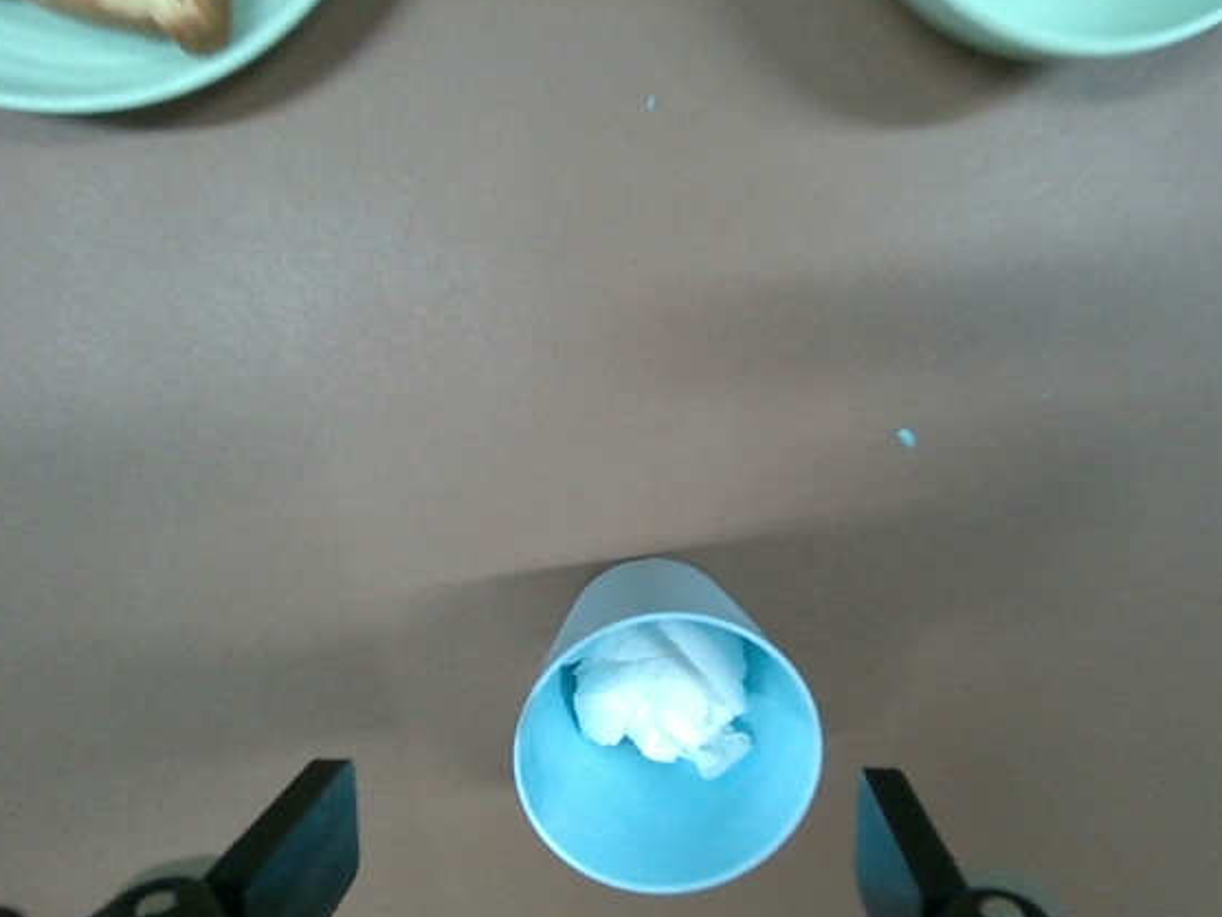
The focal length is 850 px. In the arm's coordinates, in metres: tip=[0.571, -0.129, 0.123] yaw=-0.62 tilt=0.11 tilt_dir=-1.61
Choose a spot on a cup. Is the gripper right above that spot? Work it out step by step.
Cup: at (669, 757)
Going straight down, the gripper lands at: (609, 647)
Offset right in the image ≈ 0.017 m
Offset up in the image ≈ -0.036 m
Image right, in the arm's axes = (cos(yaw), sin(yaw)) = (cos(-0.62), sin(-0.62)) = (0.814, -0.581)
Image up, in the arm's axes = (-sin(yaw), cos(yaw)) = (0.581, 0.814)
Move = offset right × image right + offset up × image up = 0.017 × (0.814, -0.581) + (-0.036) × (0.581, 0.814) = (-0.007, -0.039) m
Goal = tip + move = (0.571, -0.129) + (-0.007, -0.039) = (0.564, -0.168) m
Length of the move = √((-0.007)² + (-0.039)²) = 0.040 m
Lined up (within 0.02 m)? 0.040 ≥ 0.02, so no
